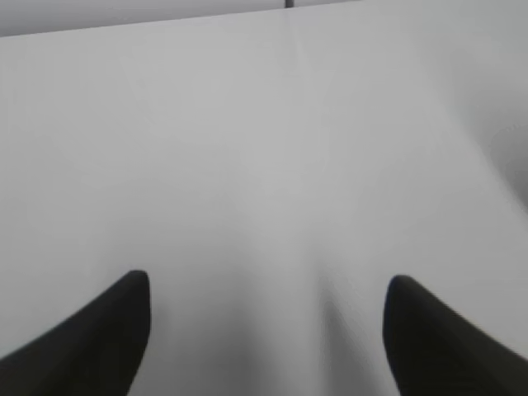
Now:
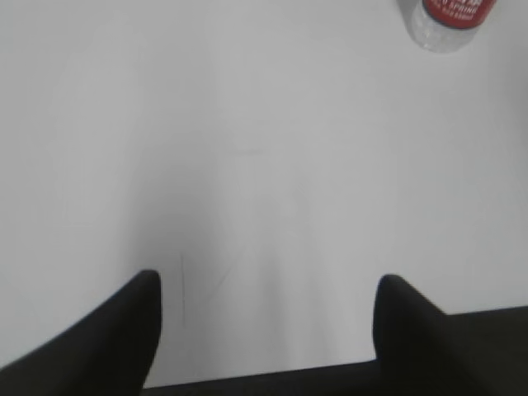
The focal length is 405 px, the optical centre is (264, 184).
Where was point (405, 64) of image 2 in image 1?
out of view
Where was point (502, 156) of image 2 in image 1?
out of view
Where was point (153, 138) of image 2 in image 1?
out of view
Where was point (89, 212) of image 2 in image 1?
out of view
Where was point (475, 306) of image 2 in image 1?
out of view
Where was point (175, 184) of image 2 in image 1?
out of view
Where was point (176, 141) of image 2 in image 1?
out of view
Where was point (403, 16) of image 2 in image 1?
out of view
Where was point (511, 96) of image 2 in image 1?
out of view
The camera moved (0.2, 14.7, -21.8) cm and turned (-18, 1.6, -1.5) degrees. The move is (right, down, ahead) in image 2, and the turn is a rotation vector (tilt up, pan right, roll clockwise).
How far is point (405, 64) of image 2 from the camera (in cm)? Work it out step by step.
Same point in image 1: out of view, so can't triangulate
Depth by eye ≈ 38.6 cm
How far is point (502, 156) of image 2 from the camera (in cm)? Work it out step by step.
Same point in image 1: out of view, so can't triangulate
Depth by eye ≈ 34.3 cm
